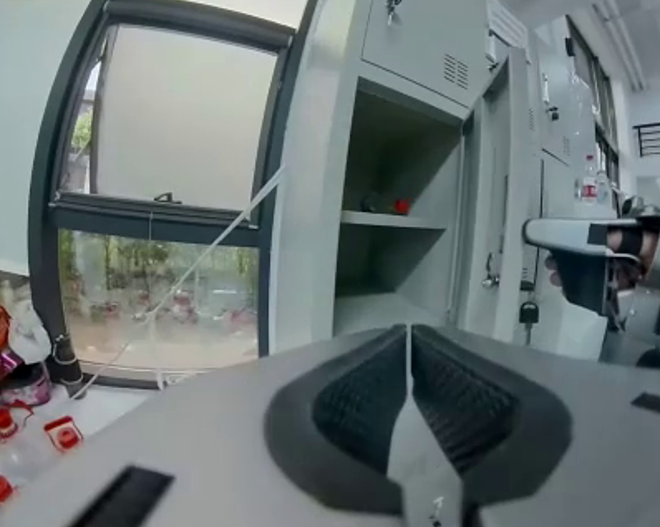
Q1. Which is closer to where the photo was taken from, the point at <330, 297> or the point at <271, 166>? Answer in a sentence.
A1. Between the point at <330, 297> and the point at <271, 166>, the one more in the foreground is the point at <330, 297>.

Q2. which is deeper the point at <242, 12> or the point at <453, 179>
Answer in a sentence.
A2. Of the point at <242, 12> and the point at <453, 179>, the one with the larger depth is the point at <242, 12>.

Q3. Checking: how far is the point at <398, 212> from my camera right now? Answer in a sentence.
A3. The camera sees the point at <398, 212> at a depth of 603 mm.

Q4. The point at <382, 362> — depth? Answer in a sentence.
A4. The point at <382, 362> is at a depth of 98 mm.

